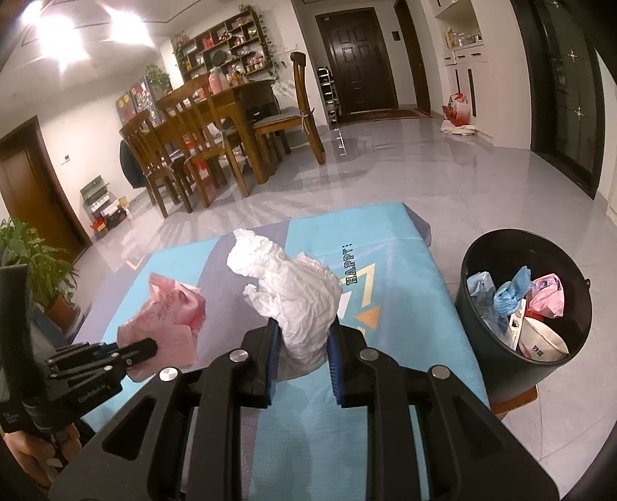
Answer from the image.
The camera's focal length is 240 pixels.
* **depth to the spot at pixel (238,180):** 1.56 meters
* **distance from camera to the spot at pixel (416,121):** 2.42 meters
* **the spot at pixel (350,185) camera distance:** 1.33 meters
* **range to the spot at pixel (477,256):** 0.28 meters
* **deeper object, the spot at pixel (344,63) vs the spot at pixel (211,347):** the spot at pixel (344,63)
* **the spot at pixel (241,100) distance from viewpoint:** 1.43 meters
* **point-to-point distance the spot at pixel (241,100)–the spot at pixel (350,185):** 1.03 meters
